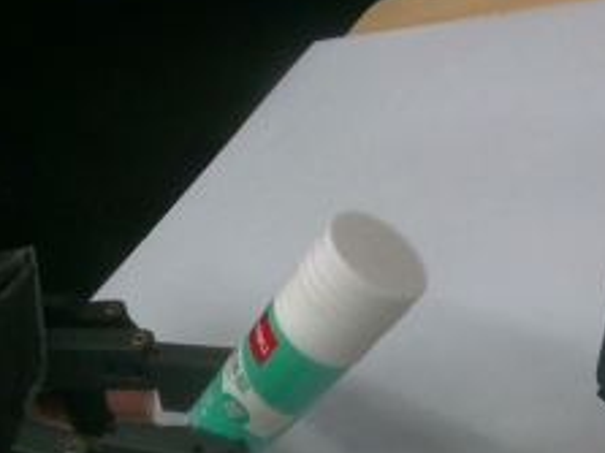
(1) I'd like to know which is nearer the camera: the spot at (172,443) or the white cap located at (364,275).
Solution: The white cap located at (364,275)
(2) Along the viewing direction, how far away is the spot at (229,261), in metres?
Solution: 0.394 metres
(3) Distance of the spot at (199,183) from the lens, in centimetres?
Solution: 50.3 centimetres
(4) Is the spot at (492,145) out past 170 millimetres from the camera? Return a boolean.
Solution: True
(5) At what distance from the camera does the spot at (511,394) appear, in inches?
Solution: 9.0 inches
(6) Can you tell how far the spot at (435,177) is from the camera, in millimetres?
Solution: 342 millimetres
